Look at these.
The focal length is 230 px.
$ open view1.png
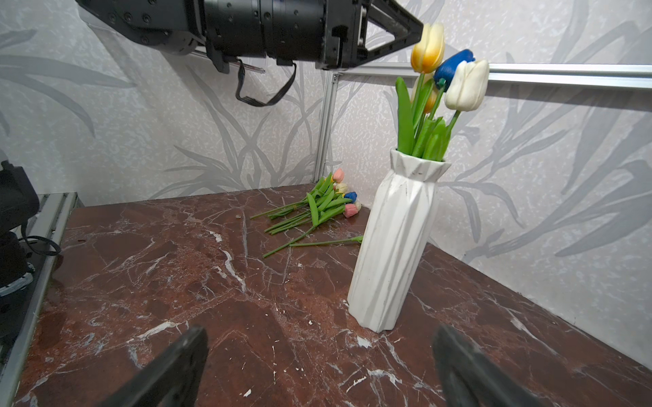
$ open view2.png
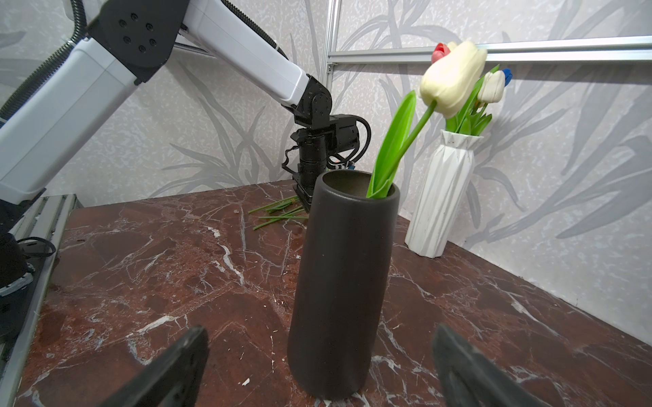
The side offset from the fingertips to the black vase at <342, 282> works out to 2.2 centimetres to the right.
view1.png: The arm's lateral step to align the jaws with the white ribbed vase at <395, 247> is 10.1 centimetres to the right.
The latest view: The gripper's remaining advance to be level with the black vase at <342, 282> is 8.0 centimetres.
